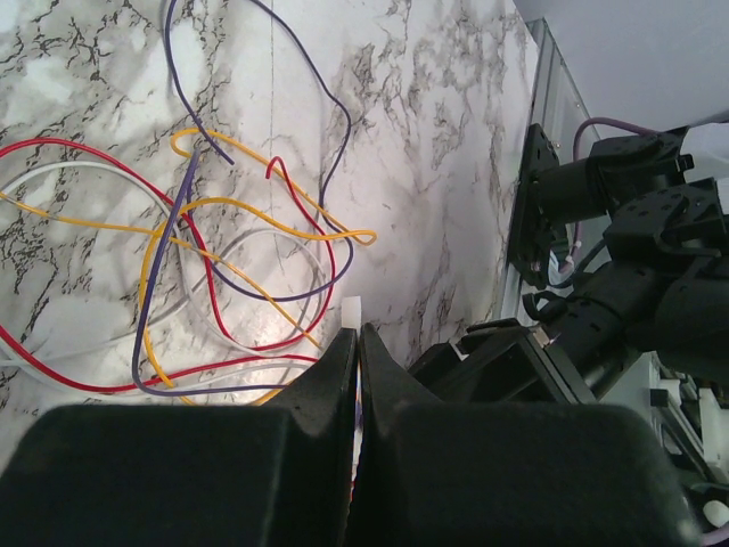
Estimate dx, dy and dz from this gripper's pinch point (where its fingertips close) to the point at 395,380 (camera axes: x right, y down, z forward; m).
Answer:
(0.013, 0.004, -0.055)

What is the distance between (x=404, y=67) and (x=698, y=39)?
0.516 meters

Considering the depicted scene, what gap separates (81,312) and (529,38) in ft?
1.962

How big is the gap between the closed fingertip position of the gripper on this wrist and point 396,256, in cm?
15.9

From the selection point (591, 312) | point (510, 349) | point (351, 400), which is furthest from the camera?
point (591, 312)

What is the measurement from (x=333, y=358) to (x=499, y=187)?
0.368 meters

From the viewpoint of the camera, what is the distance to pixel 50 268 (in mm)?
160

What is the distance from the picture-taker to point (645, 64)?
2.120 feet

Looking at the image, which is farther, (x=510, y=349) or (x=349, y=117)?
(x=349, y=117)

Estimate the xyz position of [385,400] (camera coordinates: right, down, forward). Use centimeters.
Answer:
(0.4, 2.3, 8.3)

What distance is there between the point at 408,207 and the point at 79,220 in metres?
0.210

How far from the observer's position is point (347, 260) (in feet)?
0.884

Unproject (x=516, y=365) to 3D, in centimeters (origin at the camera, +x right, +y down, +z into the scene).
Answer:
(7.6, 4.5, 22.1)

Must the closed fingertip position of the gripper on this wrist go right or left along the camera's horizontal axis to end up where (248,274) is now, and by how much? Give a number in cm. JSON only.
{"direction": "left", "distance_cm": 5.0}

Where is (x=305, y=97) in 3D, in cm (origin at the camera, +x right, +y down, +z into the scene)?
(-3.5, -10.6, 26.5)

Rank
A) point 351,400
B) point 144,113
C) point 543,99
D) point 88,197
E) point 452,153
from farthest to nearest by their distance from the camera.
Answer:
point 543,99 → point 452,153 → point 144,113 → point 88,197 → point 351,400

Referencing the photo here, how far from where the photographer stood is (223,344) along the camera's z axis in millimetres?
204

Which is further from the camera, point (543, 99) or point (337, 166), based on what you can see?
point (543, 99)

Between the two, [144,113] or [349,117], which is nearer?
[144,113]

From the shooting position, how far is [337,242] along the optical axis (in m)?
0.266

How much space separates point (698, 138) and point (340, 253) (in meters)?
0.316

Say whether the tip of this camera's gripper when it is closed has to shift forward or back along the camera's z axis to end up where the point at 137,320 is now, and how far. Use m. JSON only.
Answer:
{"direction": "forward", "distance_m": 0.029}

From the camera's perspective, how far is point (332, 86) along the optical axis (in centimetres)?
28.3

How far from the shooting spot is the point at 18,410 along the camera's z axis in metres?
0.148

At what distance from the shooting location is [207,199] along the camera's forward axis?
0.207 m

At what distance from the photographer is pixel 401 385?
91 millimetres

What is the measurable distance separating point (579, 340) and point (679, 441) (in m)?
0.738
